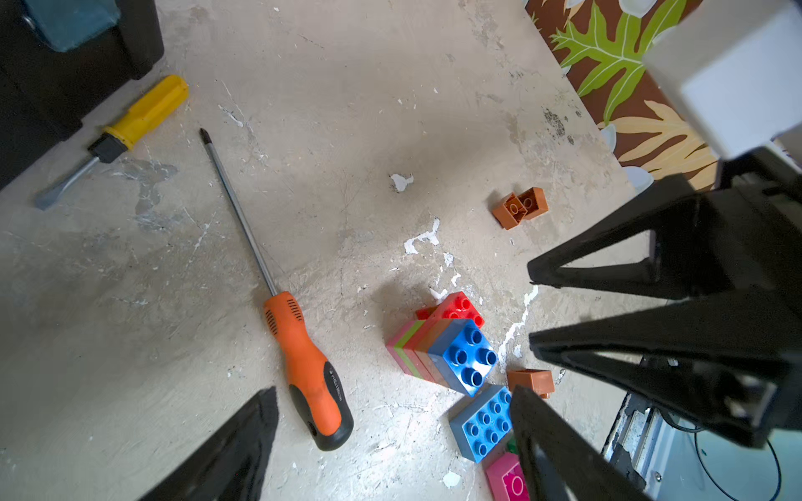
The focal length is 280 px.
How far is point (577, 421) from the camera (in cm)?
33.2
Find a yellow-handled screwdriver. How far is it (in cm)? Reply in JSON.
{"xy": [148, 112], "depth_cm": 21.2}
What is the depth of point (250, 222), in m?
0.24
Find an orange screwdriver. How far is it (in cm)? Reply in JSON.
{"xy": [315, 388], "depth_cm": 19.1}
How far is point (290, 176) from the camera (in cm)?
26.3
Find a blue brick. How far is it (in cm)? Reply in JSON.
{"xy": [463, 355], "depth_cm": 17.3}
